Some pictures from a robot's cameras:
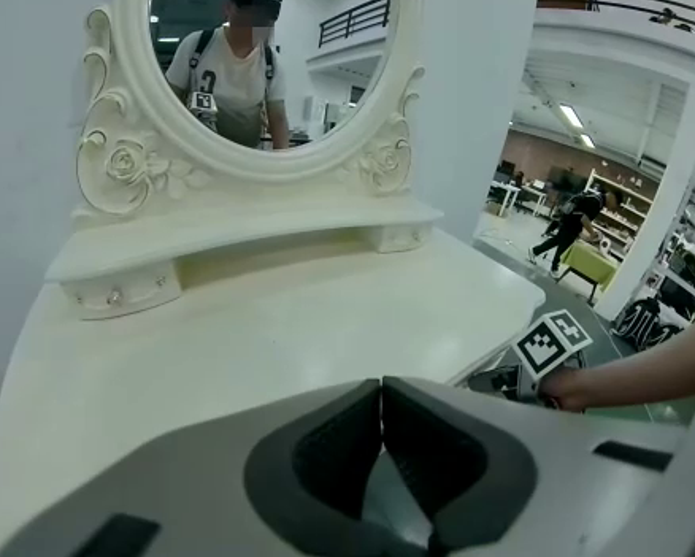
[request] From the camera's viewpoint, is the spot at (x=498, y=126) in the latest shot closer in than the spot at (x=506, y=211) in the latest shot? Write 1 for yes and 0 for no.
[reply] 1
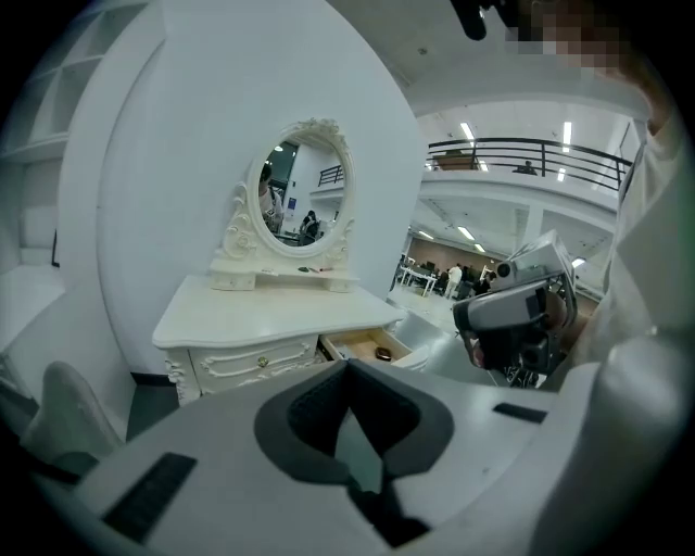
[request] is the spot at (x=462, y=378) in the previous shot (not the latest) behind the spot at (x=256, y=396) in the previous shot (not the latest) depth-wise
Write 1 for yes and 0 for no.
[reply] 1
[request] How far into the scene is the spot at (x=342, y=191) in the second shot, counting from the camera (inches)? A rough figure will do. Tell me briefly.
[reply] Maybe 34 in.
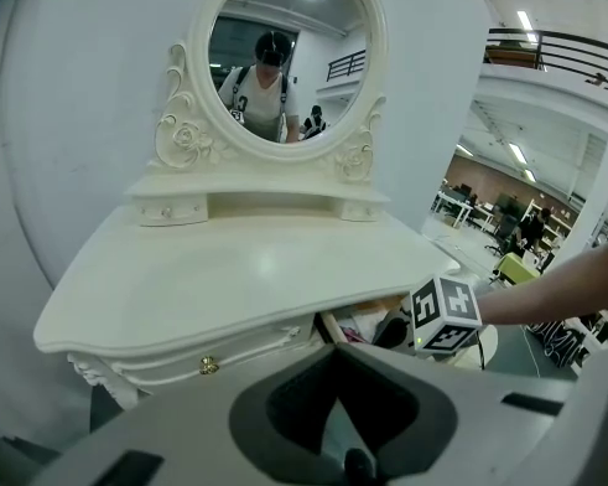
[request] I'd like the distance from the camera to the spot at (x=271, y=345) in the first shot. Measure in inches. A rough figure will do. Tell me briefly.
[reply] 12 in, roughly.
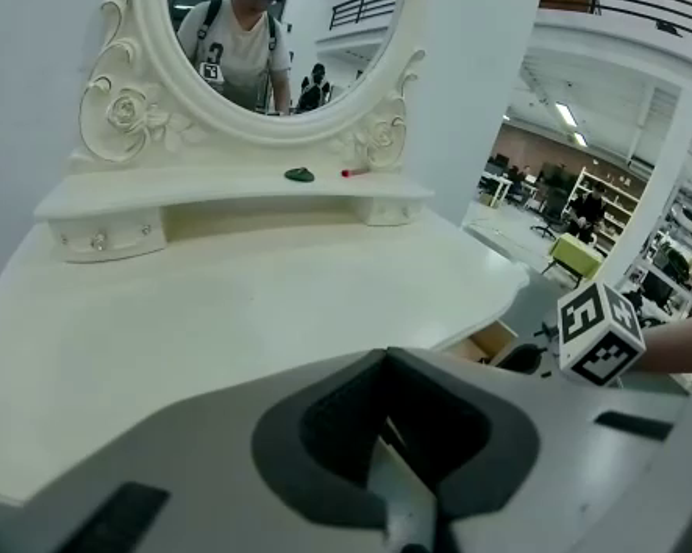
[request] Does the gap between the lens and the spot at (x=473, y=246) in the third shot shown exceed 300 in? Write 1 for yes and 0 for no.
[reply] 0
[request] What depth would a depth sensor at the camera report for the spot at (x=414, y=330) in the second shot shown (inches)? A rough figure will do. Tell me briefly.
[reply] It's about 100 in away.
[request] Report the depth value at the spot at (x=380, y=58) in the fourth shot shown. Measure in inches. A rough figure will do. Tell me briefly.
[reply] The depth is 15 in.
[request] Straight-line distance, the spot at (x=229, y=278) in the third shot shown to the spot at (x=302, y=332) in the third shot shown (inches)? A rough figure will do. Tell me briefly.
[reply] 7 in
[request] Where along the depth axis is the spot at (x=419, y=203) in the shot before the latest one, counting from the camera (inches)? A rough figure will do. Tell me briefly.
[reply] Its depth is about 35 in.
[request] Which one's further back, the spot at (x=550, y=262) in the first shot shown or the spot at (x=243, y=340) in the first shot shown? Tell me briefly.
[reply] The spot at (x=550, y=262) in the first shot shown is further away.
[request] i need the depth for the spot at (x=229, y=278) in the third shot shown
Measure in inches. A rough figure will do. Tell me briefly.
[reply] Around 12 in.
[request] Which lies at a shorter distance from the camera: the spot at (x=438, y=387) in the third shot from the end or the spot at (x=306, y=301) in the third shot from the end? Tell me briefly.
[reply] The spot at (x=438, y=387) in the third shot from the end is the nearer one.
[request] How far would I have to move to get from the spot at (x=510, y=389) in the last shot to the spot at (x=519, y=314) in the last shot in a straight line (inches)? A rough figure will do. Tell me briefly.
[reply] Around 80 in.
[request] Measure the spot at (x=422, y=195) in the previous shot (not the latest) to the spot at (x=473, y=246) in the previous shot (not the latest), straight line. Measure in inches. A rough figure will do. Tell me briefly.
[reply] About 159 in.
